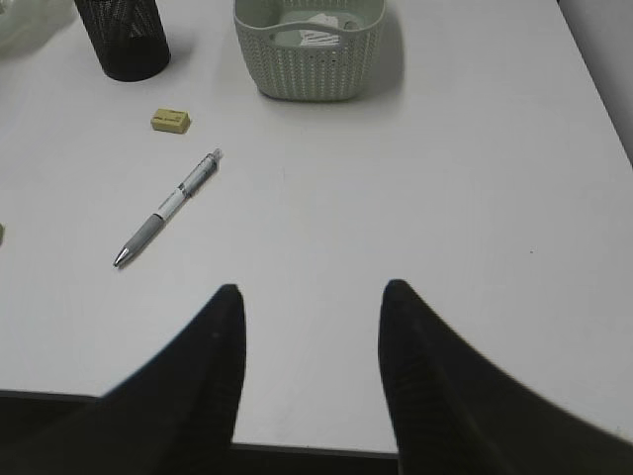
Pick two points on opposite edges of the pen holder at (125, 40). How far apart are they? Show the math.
Real size ≈ 7.5 cm
Edge pixels: (92, 45), (161, 24)
Size in the image = sqrt((161 - 92)^2 + (45 - 24)^2) = 72 px
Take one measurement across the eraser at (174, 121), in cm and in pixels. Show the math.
Real size ≈ 3.8 cm
Edge pixels: (152, 118), (190, 124)
Size in the image = sqrt((190 - 152)^2 + (124 - 118)^2) = 38 px
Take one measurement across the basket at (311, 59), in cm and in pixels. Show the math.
Real size ≈ 13.6 cm
Edge pixels: (241, 51), (379, 51)
Size in the image = 379 - 241 = 138 px
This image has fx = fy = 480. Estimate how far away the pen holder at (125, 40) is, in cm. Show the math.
Distance = focal length * real size / size in the image = 480 * 7.5 / 72 = 50.0 cm
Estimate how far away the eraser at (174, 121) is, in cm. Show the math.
Distance = focal length * real size / size in the image = 480 * 3.8 / 38 = 48.0 cm
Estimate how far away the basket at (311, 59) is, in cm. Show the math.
Distance = focal length * real size / size in the image = 480 * 13.6 / 138 = 47.3 cm
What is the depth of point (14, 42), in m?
0.58
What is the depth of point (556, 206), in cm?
42.7
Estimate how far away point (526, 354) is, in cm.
34.7
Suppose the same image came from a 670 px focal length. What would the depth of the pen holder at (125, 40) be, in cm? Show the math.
Distance = focal length * real size / size in the image = 670 * 7.5 / 72 = 69.8 cm
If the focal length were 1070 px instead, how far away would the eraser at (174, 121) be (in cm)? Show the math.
Distance = focal length * real size / size in the image = 1070 * 3.8 / 38 = 107.0 cm
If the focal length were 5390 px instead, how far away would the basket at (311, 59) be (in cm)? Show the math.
Distance = focal length * real size / size in the image = 5390 * 13.6 / 138 = 531.2 cm
